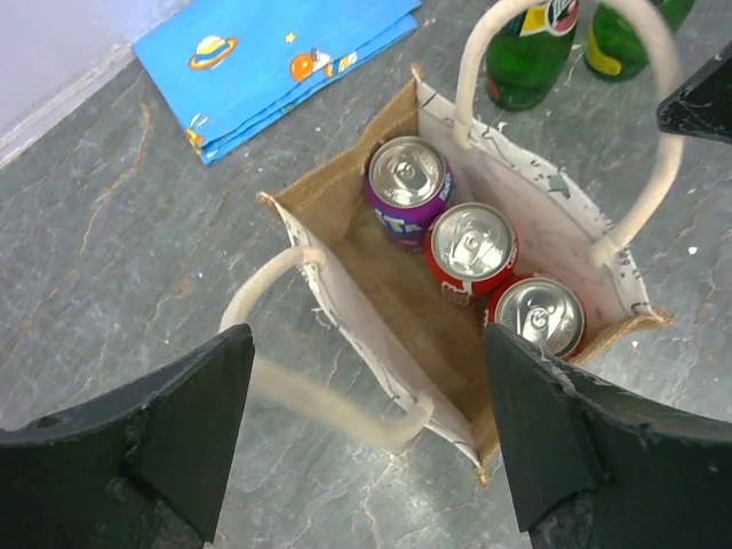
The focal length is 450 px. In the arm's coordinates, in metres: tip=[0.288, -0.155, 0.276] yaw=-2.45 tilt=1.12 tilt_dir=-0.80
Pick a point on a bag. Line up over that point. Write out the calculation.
Bag: at (420, 343)
Where the gripper would land: (410, 360)
Gap right in the image ≈ 0.007 m
Gap up in the image ≈ 0.016 m
Image right, in the arm's axes = (cos(yaw), sin(yaw)) = (cos(-2.45), sin(-2.45)) = (-0.770, -0.638)
Image up, in the arm's axes = (-sin(yaw), cos(yaw)) = (0.638, -0.770)
Move = gap right × image right + gap up × image up = 0.007 × (-0.770, -0.638) + 0.016 × (0.638, -0.770) = (0.005, -0.017) m
Goal = tip + move = (0.288, -0.155) + (0.005, -0.017) = (0.293, -0.172) m
Distance to move = √(0.005² + (-0.017)²) = 0.018 m
Lined up to begin with (within 0.02 m)? 0.018 < 0.02, so yes
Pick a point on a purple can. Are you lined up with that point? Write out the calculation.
Purple can: at (410, 183)
Where the gripper would land: (410, 360)
Gap right in the image ≈ 0.008 m
Gap up in the image ≈ 0.118 m
Image right, in the arm's axes = (cos(yaw), sin(yaw)) = (cos(-2.45), sin(-2.45)) = (-0.770, -0.638)
Image up, in the arm's axes = (-sin(yaw), cos(yaw)) = (0.638, -0.770)
Move = gap right × image right + gap up × image up = 0.008 × (-0.770, -0.638) + 0.118 × (0.638, -0.770) = (0.069, -0.096) m
Goal = tip + move = (0.288, -0.155) + (0.069, -0.096) = (0.357, -0.251) m
Distance to move = √(0.069² + (-0.096)²) = 0.118 m
Lined up (within 0.02 m)? 0.118 ≥ 0.02, so no
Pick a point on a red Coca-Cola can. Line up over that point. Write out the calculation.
Red Coca-Cola can: at (471, 245)
Where the gripper would land: (410, 360)
Gap right in the image ≈ 0.048 m
Gap up in the image ≈ 0.071 m
Image right, in the arm's axes = (cos(yaw), sin(yaw)) = (cos(-2.45), sin(-2.45)) = (-0.770, -0.638)
Image up, in the arm's axes = (-sin(yaw), cos(yaw)) = (0.638, -0.770)
Move = gap right × image right + gap up × image up = 0.048 × (-0.770, -0.638) + 0.071 × (0.638, -0.770) = (0.008, -0.085) m
Goal = tip + move = (0.288, -0.155) + (0.008, -0.085) = (0.296, -0.240) m
Distance to move = √(0.008² + (-0.085)²) = 0.085 m
Lined up to begin with (within 0.02 m)? 0.085 ≥ 0.02, so no
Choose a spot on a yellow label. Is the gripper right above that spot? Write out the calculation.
Yellow label: at (603, 63)
Where the gripper would land: (410, 360)
Gap right in the image ≈ 0.184 m
Gap up in the image ≈ 0.267 m
Image right, in the arm's axes = (cos(yaw), sin(yaw)) = (cos(-2.45), sin(-2.45)) = (-0.770, -0.638)
Image up, in the arm's axes = (-sin(yaw), cos(yaw)) = (0.638, -0.770)
Move = gap right × image right + gap up × image up = 0.184 × (-0.770, -0.638) + 0.267 × (0.638, -0.770) = (0.029, -0.323) m
Goal = tip + move = (0.288, -0.155) + (0.029, -0.323) = (0.317, -0.478) m
Distance to move = √(0.029² + (-0.323)²) = 0.324 m
Lined up (within 0.02 m)? 0.324 ≥ 0.02, so no
